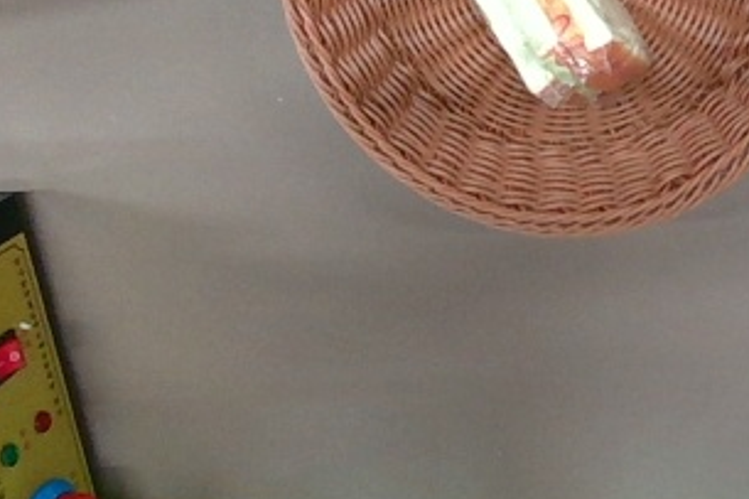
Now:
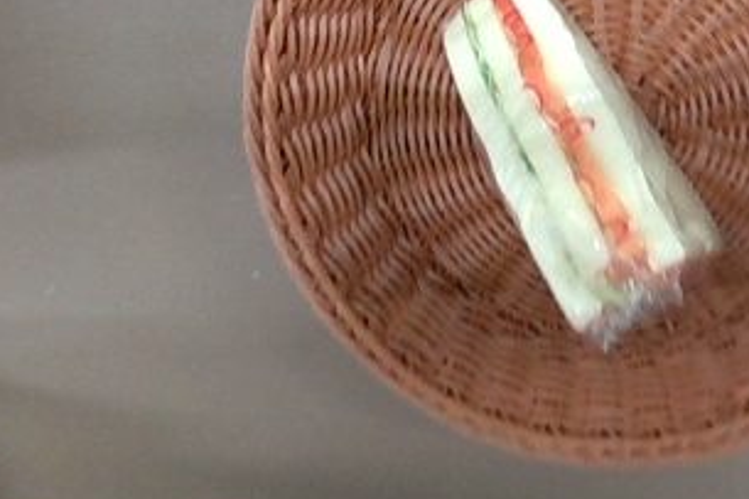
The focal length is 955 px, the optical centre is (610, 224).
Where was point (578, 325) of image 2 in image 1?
[535, 92]
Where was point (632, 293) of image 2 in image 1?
[574, 67]
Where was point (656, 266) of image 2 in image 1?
[591, 46]
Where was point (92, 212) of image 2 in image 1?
[147, 49]
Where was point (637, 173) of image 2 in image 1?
out of view
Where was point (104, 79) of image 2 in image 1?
out of view
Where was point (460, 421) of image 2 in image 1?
[448, 201]
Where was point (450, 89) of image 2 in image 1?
out of view
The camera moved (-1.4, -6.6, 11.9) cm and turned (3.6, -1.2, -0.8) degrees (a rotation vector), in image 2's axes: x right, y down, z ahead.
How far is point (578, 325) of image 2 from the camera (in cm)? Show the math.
In image 1: (535, 92)
Lens distortion: small
Corrected for the turn = (535, 92) rotated by (-3.6, 1.2, 0.8) degrees = (557, 152)
Shift in y = 152 - 325 = -173 px
Pixels from centre = 152 - 224 = -72 px
Depth = (focal length * move down - pixels from centre * move ahead) / shift = (955 * (-6.6) - (-72) * 11.9) / (-173) = (-6303 - (-856.8)) / (-173) = -5446.2 / (-173) = 31.5 cm
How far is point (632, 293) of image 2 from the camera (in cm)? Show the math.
In image 1: (574, 67)
Lens distortion: small
Corrected for the turn = (574, 67) rotated by (-3.6, 1.2, 0.8) degrees = (596, 128)
Shift in y = 128 - 293 = -165 px
Pixels from centre = 128 - 224 = -96 px
Depth = (focal length * move down - pixels from centre * move ahead) / shift = (955 * (-6.6) - (-96) * 11.9) / (-165) = (-6303 - (-1142.4)) / (-165) = -5160.6 / (-165) = 31.3 cm
